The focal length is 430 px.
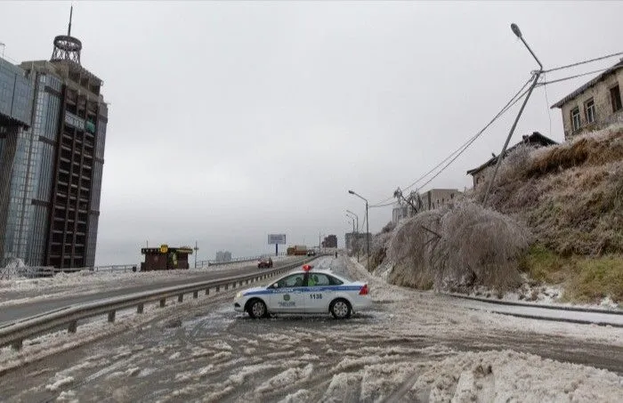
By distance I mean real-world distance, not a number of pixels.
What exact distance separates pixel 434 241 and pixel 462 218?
2440 mm

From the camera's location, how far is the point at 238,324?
1284 centimetres

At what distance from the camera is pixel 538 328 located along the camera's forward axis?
38.0 feet

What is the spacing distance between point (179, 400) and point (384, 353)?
4.12 metres

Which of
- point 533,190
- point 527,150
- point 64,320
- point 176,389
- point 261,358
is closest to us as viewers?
point 176,389

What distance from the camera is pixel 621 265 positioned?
592 inches

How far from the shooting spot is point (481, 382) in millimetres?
6125

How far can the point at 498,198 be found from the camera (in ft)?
90.0

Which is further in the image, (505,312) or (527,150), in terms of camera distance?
(527,150)

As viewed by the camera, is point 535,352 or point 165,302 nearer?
point 535,352

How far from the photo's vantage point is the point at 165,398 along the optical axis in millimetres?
5953

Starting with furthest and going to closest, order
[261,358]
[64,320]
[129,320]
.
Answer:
[129,320] > [64,320] > [261,358]

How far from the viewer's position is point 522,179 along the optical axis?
27875 mm

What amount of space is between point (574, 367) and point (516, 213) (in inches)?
736

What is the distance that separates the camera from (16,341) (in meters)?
8.94

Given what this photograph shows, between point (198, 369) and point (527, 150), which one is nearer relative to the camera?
point (198, 369)

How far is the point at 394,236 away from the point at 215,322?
1159cm

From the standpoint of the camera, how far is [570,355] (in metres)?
8.27

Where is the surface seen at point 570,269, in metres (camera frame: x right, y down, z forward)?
(10.21, 2.67, 17.12)

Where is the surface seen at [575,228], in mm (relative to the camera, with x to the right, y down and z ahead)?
(11601, 1174, 19062)

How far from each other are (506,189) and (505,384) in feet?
79.3

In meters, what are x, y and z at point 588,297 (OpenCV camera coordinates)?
(9.32, 3.23, 14.58)

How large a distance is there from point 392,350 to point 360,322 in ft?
14.0
